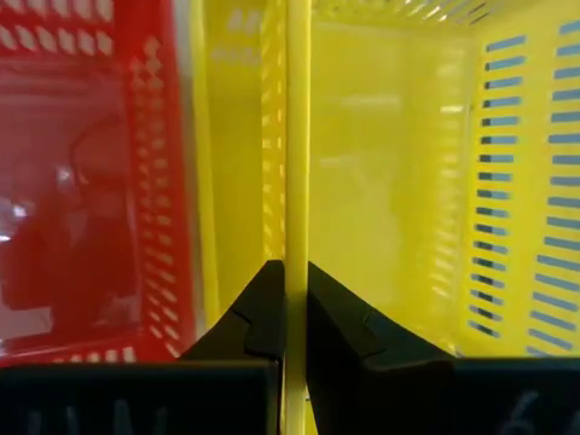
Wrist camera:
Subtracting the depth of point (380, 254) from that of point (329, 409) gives -0.14 m.
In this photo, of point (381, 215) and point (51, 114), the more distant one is point (381, 215).
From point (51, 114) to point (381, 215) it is 0.17 m.
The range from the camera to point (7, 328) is 0.17 m.
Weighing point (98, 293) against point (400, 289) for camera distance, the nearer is point (98, 293).
